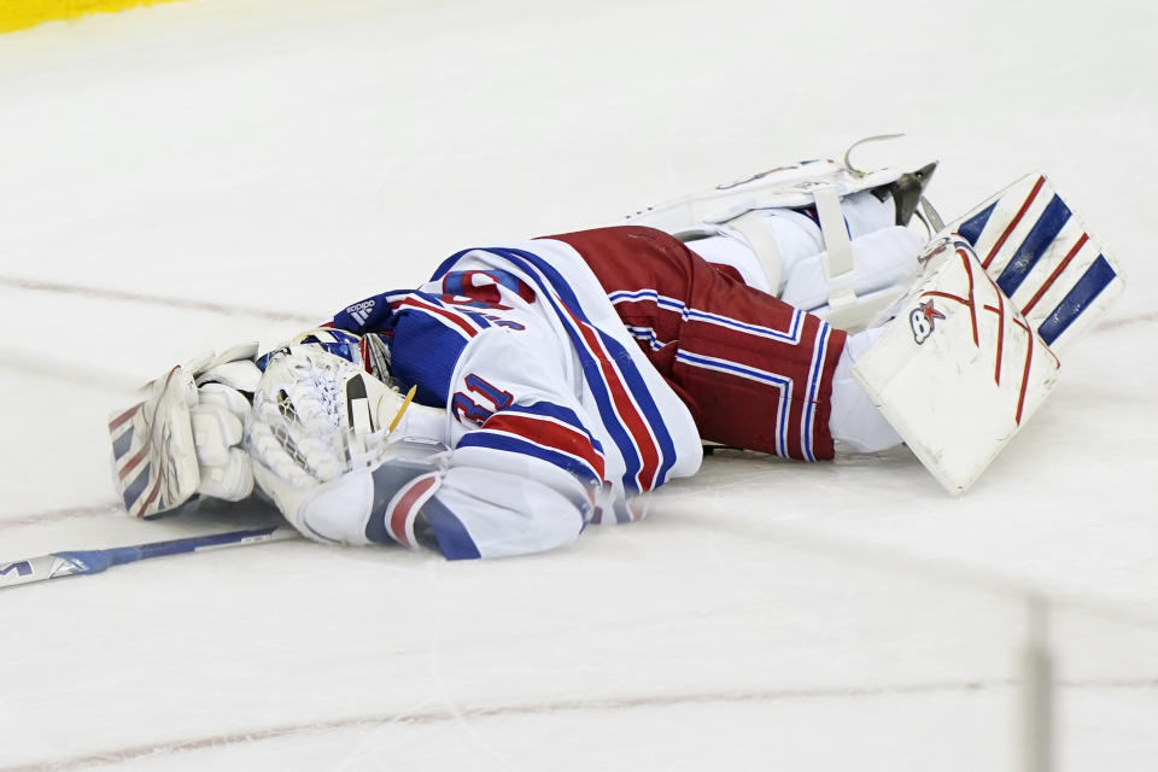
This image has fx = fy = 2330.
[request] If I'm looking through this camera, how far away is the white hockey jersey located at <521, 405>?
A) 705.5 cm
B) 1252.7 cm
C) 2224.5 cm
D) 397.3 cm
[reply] D
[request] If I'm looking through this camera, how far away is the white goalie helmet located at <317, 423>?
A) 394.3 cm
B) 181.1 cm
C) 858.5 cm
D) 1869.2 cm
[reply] A
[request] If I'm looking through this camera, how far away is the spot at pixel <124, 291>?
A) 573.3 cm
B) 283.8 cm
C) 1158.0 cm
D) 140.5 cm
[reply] A
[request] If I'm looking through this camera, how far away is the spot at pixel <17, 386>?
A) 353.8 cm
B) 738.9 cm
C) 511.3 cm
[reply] C
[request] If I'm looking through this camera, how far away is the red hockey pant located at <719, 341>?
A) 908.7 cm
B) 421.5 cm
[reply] B
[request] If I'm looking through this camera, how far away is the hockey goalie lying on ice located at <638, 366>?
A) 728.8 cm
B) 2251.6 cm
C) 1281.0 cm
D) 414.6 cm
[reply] D
